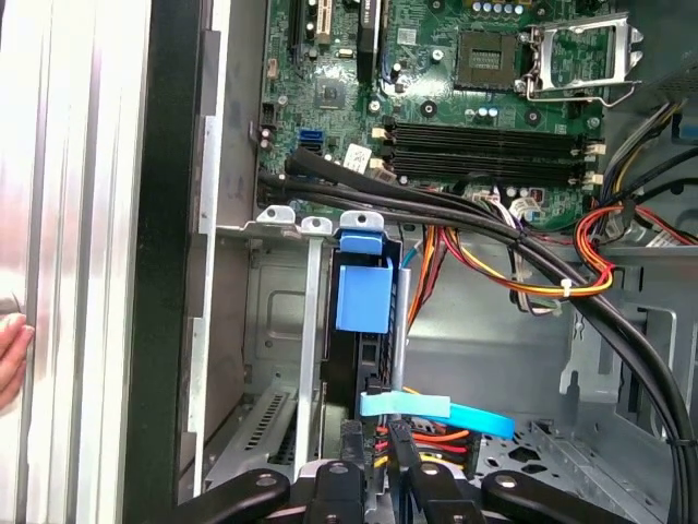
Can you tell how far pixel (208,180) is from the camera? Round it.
Pixel (208,180) is at a depth of 16 cm.
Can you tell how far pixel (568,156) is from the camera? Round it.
Pixel (568,156) is at a depth of 30 cm.
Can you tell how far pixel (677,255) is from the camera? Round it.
Pixel (677,255) is at a depth of 23 cm.
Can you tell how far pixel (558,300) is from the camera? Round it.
Pixel (558,300) is at a depth of 29 cm.
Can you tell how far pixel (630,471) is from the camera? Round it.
Pixel (630,471) is at a depth of 26 cm.
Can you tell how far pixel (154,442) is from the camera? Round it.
Pixel (154,442) is at a depth of 16 cm.
